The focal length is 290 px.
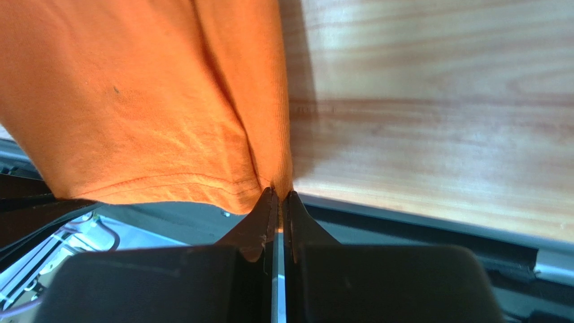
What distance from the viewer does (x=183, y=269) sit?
0.03 m

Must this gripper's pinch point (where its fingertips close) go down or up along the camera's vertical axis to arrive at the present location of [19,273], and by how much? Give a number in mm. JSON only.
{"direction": "down", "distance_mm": 234}

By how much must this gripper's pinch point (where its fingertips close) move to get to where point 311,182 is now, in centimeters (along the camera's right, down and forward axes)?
(1.6, -0.5, 0.8)

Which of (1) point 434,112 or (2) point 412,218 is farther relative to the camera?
(2) point 412,218

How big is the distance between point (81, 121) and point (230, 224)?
0.14 m

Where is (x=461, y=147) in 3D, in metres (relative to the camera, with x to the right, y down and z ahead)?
(0.064, -0.005, 0.103)

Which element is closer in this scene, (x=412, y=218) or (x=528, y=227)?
(x=528, y=227)

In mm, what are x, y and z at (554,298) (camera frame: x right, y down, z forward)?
(128, 65, 136)

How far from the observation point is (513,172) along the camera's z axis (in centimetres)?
10.2

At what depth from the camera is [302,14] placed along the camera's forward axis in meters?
0.09

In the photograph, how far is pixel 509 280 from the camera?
142 millimetres

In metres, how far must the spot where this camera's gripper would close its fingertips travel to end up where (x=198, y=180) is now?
0.05

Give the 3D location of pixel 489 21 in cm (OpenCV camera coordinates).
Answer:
(5.2, -3.5, 7.2)

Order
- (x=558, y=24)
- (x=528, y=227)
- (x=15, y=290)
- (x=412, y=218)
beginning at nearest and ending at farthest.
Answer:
(x=558, y=24), (x=528, y=227), (x=412, y=218), (x=15, y=290)

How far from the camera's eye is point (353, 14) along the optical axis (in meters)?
0.08

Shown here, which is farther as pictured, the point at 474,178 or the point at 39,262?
the point at 39,262

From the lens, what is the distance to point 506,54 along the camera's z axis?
0.249 ft

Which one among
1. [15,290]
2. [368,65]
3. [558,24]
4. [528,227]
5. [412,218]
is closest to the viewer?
[558,24]

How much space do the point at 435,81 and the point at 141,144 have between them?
0.14 meters

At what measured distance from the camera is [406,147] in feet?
0.37

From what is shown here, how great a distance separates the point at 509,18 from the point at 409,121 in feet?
0.13

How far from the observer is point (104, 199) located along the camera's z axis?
0.605 ft

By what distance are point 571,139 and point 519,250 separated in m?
0.07

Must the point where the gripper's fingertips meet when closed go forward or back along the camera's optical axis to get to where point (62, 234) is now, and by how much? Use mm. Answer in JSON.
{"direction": "forward", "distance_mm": 556}

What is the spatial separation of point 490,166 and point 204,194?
0.14 meters

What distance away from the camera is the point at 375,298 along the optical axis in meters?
0.03

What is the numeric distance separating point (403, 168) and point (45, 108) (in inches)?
7.29
